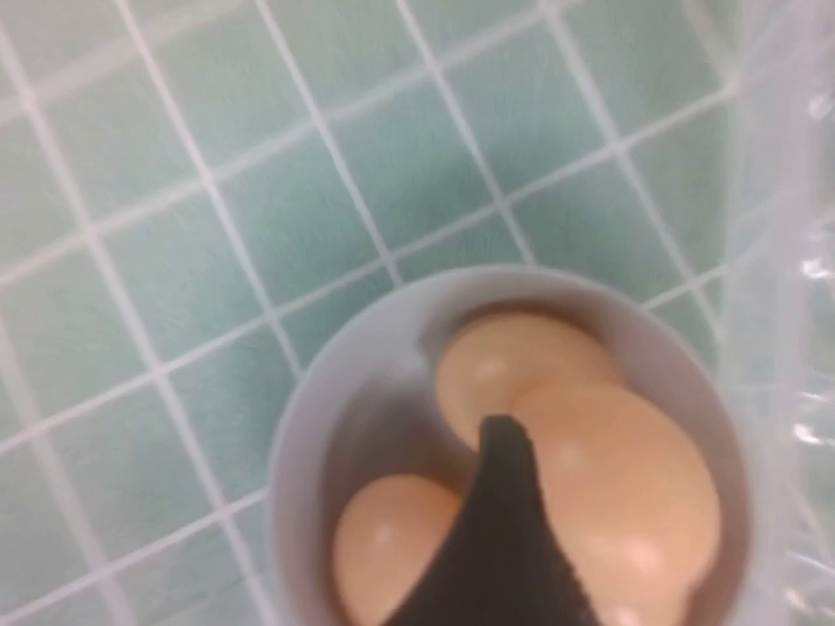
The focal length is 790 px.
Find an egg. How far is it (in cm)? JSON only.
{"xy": [502, 355], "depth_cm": 19.9}
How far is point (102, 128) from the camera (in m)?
0.245
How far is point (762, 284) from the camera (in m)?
0.235
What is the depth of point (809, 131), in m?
0.236
